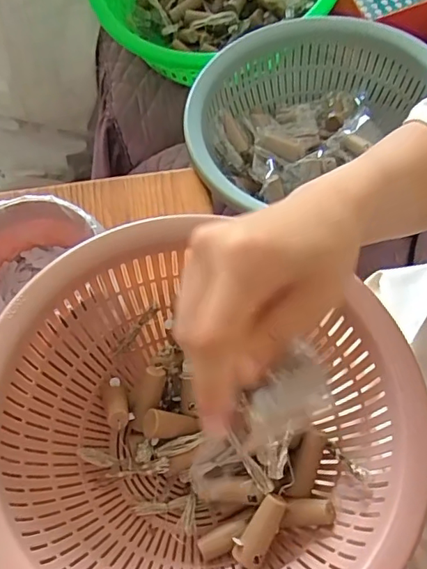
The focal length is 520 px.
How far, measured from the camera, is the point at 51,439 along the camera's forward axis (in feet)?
1.239

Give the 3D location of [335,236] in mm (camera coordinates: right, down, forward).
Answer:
(51, -19, 225)

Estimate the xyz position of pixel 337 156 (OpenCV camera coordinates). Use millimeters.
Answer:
(140, -144, 619)

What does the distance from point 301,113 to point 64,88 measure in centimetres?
43.8

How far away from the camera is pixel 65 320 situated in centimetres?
38.7

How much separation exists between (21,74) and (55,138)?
17.7 centimetres

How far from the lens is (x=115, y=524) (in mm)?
373

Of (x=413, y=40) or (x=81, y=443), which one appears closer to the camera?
(x=81, y=443)

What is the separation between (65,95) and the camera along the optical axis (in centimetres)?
88.7

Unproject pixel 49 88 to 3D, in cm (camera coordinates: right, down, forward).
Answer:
(-27.2, -31.5, 86.3)

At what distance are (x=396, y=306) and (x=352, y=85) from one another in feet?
1.080

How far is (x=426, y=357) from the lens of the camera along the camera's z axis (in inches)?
14.25

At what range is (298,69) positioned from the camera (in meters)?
0.656

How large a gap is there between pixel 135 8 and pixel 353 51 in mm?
329

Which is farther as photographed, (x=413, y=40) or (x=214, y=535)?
(x=413, y=40)

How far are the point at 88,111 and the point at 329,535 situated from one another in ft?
2.664

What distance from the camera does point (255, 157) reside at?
606mm

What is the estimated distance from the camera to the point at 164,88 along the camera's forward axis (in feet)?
2.458

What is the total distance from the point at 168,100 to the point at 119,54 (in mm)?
107

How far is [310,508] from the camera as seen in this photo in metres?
0.353
